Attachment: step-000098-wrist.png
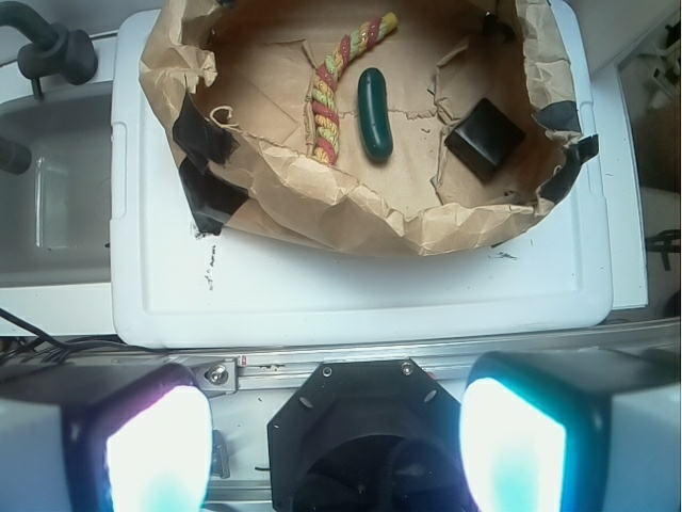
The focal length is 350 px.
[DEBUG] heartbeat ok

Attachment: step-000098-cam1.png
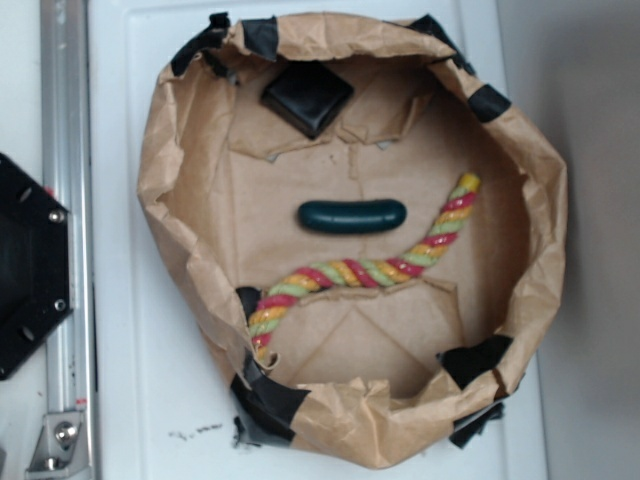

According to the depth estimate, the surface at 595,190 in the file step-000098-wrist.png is 28cm from the camera.
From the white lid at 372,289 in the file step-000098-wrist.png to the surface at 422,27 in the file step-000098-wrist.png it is 22cm.
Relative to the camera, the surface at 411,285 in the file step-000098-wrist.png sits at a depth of 27cm.
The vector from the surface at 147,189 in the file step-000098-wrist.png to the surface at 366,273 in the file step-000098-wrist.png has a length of 19cm.
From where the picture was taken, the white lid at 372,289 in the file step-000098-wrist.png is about 28cm away.
